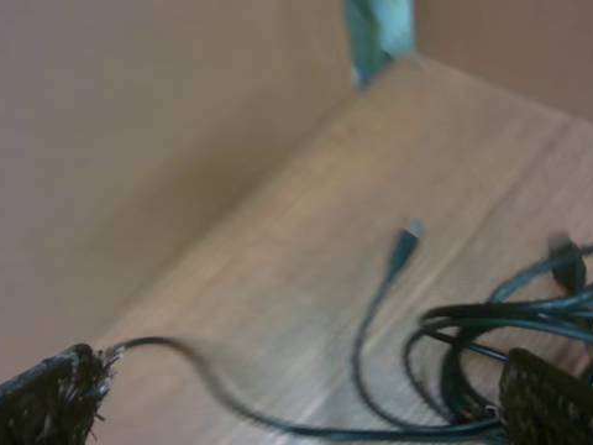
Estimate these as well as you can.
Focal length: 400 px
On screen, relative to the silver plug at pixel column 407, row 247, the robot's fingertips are lower.
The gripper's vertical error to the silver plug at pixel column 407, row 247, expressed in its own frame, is 7 cm down.
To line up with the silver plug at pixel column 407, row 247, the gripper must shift right.
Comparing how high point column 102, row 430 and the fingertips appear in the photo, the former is lower.
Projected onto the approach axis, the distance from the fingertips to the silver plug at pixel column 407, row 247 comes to 19 cm.
